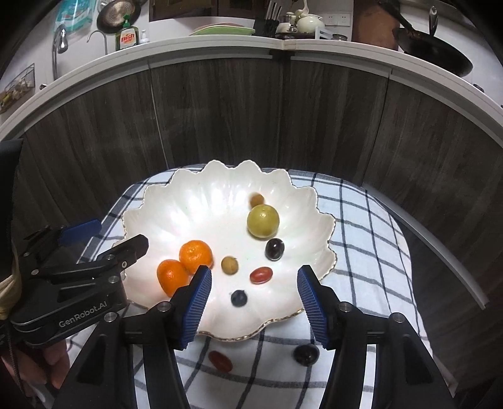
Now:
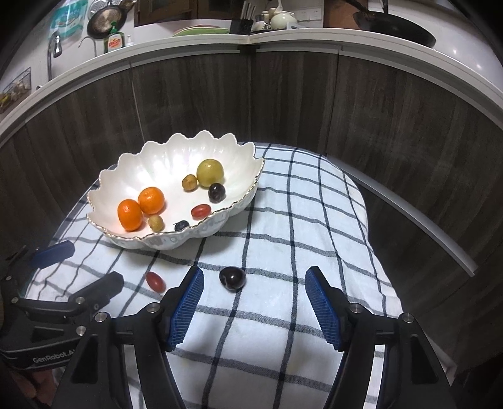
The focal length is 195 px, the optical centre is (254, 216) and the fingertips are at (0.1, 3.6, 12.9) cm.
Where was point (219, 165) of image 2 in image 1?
[276, 214]
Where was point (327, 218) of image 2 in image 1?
[382, 277]
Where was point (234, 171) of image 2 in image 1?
[289, 219]
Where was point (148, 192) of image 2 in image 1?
[193, 249]
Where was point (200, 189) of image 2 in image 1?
[249, 237]
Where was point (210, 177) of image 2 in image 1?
[266, 229]
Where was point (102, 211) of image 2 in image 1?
[134, 270]
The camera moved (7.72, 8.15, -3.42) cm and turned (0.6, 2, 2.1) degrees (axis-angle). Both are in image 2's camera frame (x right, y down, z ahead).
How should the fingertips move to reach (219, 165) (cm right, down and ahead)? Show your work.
In image 1: (276, 214)
Lens distortion: small
Corrected for the turn = (276, 214) rotated by (-0.6, -2, -2.1) degrees = (269, 215)
Shift in x = 269 − 219 = 50 px
Pixels from centre = 269 − 254 = 15 px
Depth = (focal length × move right − pixels from centre × move ahead) ÷ shift = (195 × 7.72 − 15 × (-3.42)) ÷ 50 = (1505.4 − (-51.3)) ÷ 50 = 1556.7 ÷ 50 = 31.1 cm
Right of the camera ≈ -5.9 cm
Down from the camera ≈ -8.6 cm
From the fingertips = (right, down, depth) − fingertips = (-5.9, -8.6, 31.1) − (0.1, 3.6, 12.9) = (-6.0, -12.2, 18.2) cm
Would the fingertips close on that exact spot? no
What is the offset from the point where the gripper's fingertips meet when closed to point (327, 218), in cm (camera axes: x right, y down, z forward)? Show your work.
In image 1: (382, 277)
Lens distortion: too large to triangulate
Depth by eye ≈ 26.9 cm
Right of the camera ≈ 10.5 cm
Down from the camera ≈ 0.3 cm
From the fingertips = (right, down, depth) − fingertips = (10.5, 0.3, 26.9) − (0.1, 3.6, 12.9) = (10.4, -3.3, 14.0) cm
Would the fingertips close on that exact spot? no
